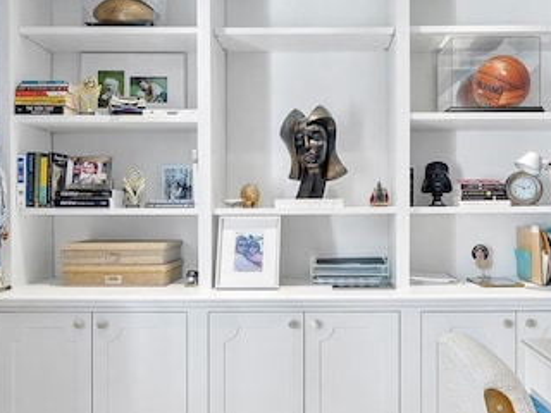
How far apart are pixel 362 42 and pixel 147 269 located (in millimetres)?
1360

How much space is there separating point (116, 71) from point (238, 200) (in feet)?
2.85

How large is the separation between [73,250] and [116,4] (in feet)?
3.49

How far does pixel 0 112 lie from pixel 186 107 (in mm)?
793

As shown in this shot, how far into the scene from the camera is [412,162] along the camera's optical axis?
286 centimetres

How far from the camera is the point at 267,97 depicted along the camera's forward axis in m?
2.92

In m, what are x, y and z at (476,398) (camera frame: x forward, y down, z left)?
(1.11, 0.35, -0.37)

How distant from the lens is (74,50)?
2.96 meters

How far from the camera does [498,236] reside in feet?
9.33

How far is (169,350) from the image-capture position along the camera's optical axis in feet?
8.09

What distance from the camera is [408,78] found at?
2501 mm

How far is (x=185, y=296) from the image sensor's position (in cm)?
246

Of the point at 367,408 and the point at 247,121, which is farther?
the point at 247,121

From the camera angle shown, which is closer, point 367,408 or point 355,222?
point 367,408

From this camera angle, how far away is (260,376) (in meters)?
2.44

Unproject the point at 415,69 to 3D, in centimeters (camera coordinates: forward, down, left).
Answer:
(285, -65, -67)

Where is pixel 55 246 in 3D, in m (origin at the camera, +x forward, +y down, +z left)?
(3.02, 0.19, 1.04)

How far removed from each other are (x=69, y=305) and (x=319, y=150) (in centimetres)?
118

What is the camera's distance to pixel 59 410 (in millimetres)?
2513

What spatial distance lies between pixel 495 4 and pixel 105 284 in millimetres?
2189
